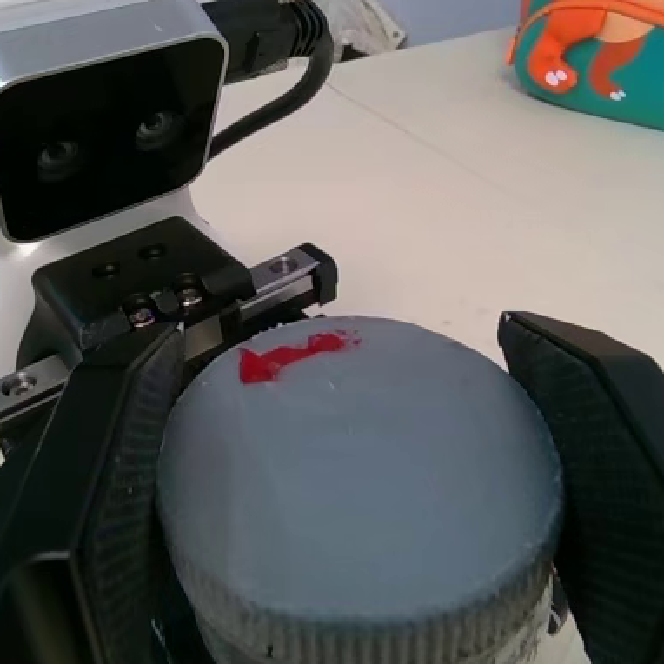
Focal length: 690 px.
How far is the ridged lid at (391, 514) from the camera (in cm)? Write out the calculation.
Real size ≈ 4.4 cm
Opposite edges: (160, 514), (560, 514)
Size in pixels = 560 - 160 = 400 px
Distance = focal length * real size / size in pixels = 690 * 4.4 / 400 = 7.6 cm
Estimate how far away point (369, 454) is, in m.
0.081
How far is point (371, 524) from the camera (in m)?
0.074
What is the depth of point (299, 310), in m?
0.163
